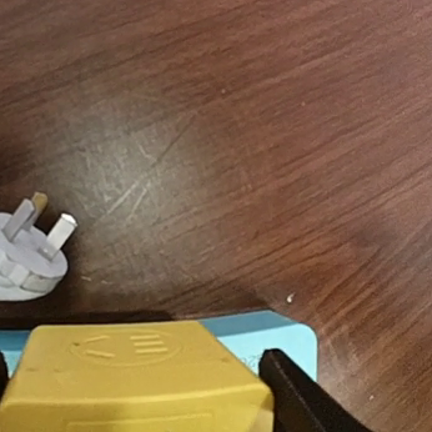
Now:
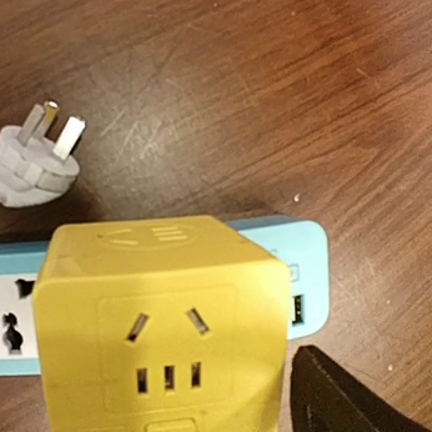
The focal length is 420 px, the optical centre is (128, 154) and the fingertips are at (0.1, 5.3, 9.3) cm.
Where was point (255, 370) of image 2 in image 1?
out of view
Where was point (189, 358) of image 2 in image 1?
out of view
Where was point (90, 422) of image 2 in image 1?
out of view
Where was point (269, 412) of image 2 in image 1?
out of view
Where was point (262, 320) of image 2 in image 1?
out of view
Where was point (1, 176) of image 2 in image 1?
out of view
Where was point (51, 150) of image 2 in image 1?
[39, 245]
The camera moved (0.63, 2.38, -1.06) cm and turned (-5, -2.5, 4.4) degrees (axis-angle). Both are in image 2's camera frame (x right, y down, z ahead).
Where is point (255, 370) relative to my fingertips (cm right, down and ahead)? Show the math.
Match in image 1: out of view, so can't triangulate
Depth by eye ≈ 8.8 cm
Right of the camera ≈ 3.0 cm
Down from the camera ≈ 5.1 cm
Offset = (right, down, depth) − fingertips = (3.0, 5.1, 8.8) − (0.1, 5.3, 9.3) = (2.9, -0.2, -0.5) cm
Between the fingers? maybe
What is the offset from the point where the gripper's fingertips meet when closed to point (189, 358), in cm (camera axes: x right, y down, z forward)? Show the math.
Match in image 1: out of view, so can't triangulate
Depth by eye ≈ 8.8 cm
Right of the camera ≈ 1.4 cm
Down from the camera ≈ 4.7 cm
Offset = (right, down, depth) − fingertips = (1.4, 4.7, 8.8) − (0.1, 5.3, 9.3) = (1.3, -0.6, -0.5) cm
Between the fingers? yes
